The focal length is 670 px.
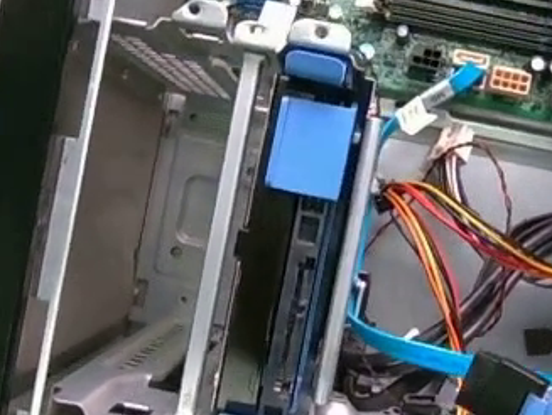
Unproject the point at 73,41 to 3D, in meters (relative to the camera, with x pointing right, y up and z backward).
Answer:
(-0.053, 0.043, -0.181)

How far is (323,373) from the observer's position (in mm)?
198

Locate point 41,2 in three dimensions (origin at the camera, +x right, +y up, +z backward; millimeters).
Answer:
(-60, 52, -178)

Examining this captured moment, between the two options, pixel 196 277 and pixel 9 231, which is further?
pixel 196 277

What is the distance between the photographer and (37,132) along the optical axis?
179 mm

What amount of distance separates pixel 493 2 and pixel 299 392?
0.710 ft

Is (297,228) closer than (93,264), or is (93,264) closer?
(297,228)

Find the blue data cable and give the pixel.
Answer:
(416, 355)

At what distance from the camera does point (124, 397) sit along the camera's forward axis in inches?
8.46

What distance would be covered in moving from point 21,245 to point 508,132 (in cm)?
23.9

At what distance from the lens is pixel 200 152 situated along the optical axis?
346 mm

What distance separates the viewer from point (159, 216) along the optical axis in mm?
348

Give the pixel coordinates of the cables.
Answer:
(507, 233)

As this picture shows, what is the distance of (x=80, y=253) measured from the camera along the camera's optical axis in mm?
253

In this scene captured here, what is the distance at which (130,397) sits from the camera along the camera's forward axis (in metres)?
0.216

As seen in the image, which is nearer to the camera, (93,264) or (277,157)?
(277,157)

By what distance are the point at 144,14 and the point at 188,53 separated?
68 mm

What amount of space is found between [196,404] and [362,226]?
72mm

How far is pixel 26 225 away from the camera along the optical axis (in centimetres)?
17.9
